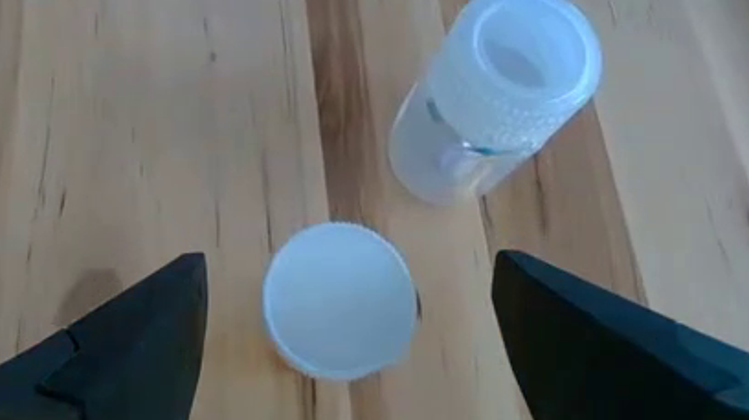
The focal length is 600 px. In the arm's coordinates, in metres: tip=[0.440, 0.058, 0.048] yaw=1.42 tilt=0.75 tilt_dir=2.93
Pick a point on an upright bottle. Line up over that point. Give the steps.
Upright bottle: at (340, 299)
Spot straight below the gripper: (361, 274)
Error right in the picture ≈ -0.005 m
Error up in the picture ≈ -0.006 m
Picture right, in the arm's axes = (cos(yaw), sin(yaw)) = (cos(1.42), sin(1.42)) = (0.150, 0.989)
Picture up, in the arm's axes = (-sin(yaw), cos(yaw)) = (-0.989, 0.150)
Move = error right × picture right + error up × picture up = -0.005 × (0.150, 0.989) + (-0.006) × (-0.989, 0.150) = (0.005, -0.006) m
Target = tip + move = (0.440, 0.058) + (0.005, -0.006) = (0.445, 0.052) m
Distance to move = √(0.005² + (-0.006)²) = 0.008 m
Lined up already (within 0.02 m)? 0.008 < 0.02, so yes
